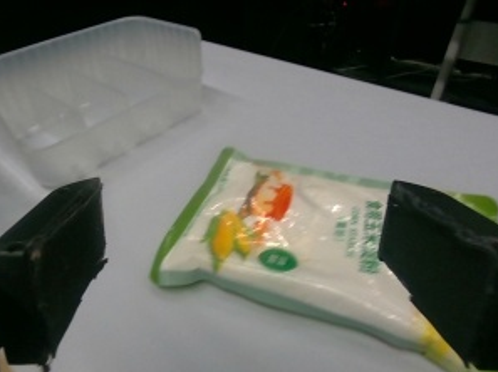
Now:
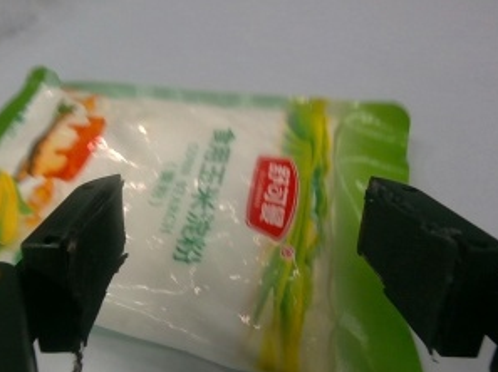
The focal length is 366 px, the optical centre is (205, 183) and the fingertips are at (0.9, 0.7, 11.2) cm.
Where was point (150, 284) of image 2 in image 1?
[349, 282]
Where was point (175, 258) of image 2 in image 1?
[361, 271]
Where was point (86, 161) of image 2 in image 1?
[287, 210]
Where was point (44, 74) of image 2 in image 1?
[232, 152]
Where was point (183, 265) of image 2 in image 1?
[368, 274]
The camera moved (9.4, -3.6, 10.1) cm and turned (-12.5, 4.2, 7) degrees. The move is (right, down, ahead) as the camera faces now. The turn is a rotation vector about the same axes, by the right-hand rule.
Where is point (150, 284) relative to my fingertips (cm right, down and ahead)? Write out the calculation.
In image 1: (349, 282)
Lens distortion: small
Corrected for the turn = (349, 282) rotated by (12.5, -4.2, -7) degrees = (321, 183)
Disparity in x = 321 - 150 = 171 px
Pixels from centre = 321 - 205 = 116 px
Depth = (focal length * move right - pixels from centre * move ahead) / disparity = (366 * 9.4 - 116 * 10.1) / 171 = (3440.4 - 1171.6) / 171 = 2268.8 / 171 = 13.3 cm
Right of the camera = (x - centre x) * depth / focal length = (150 - 205) * 13.3 / 366 = -2.0 cm
Down from the camera = (y - centre y) * depth / focal length = (284 - 183) * 13.3 / 366 = 3.7 cm
From the fingertips = (right, down, depth) - fingertips = (-2.0, 3.7, 13.3) - (0.9, 0.7, 11.2) = (-2.9, 3.0, 2.1) cm
If I closed now, would that point be between the fingertips? no
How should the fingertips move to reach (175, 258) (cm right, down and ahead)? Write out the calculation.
In image 1: (361, 271)
Lens distortion: small
Corrected for the turn = (361, 271) rotated by (12.5, -4.2, -7) degrees = (331, 171)
Disparity in x = 331 - 175 = 156 px
Pixels from centre = 331 - 205 = 126 px
Depth = (focal length * move right - pixels from centre * move ahead) / disparity = (366 * 9.4 - 126 * 10.1) / 156 = (3440.4 - 1272.6) / 156 = 2167.8 / 156 = 13.9 cm
Right of the camera = (x - centre x) * depth / focal length = (175 - 205) * 13.9 / 366 = -1.1 cm
Down from the camera = (y - centre y) * depth / focal length = (258 - 183) * 13.9 / 366 = 2.8 cm
From the fingertips = (right, down, depth) - fingertips = (-1.1, 2.8, 13.9) - (0.9, 0.7, 11.2) = (-2.0, 2.1, 2.7) cm
If I closed now, would that point be between the fingertips? no
